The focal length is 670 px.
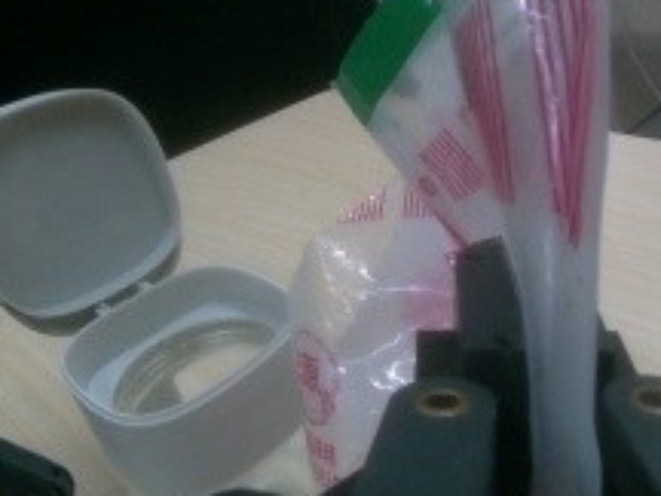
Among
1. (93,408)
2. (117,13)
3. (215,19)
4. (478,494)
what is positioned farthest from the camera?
(215,19)

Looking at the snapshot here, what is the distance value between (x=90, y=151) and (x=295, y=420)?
12.3 cm

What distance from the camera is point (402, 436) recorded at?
0.064 m

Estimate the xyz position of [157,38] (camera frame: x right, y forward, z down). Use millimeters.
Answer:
(-209, 873, -261)

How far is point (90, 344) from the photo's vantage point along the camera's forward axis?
0.835 ft

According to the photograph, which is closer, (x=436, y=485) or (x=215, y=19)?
(x=436, y=485)

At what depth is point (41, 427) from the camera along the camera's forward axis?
0.382m

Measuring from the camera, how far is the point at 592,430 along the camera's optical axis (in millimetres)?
68

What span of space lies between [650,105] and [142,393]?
2113 mm

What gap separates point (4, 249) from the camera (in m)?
0.248

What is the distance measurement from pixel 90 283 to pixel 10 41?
0.599 metres

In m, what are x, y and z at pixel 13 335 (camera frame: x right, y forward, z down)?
(-0.199, 0.466, 0.056)

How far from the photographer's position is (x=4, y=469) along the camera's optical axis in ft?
0.884

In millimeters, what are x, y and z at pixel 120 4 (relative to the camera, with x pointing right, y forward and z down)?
(-242, 835, -287)

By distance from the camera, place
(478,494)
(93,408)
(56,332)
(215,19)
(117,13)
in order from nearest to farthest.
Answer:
(478,494) → (93,408) → (56,332) → (117,13) → (215,19)

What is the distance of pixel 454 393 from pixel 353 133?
59.1 cm

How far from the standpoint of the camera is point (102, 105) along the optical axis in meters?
0.257

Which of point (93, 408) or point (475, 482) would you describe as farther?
point (93, 408)

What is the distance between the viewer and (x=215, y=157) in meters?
0.664

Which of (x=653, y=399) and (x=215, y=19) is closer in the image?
(x=653, y=399)

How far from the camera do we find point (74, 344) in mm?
250

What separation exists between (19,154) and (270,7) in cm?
80.5

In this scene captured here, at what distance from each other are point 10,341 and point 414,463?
454 mm
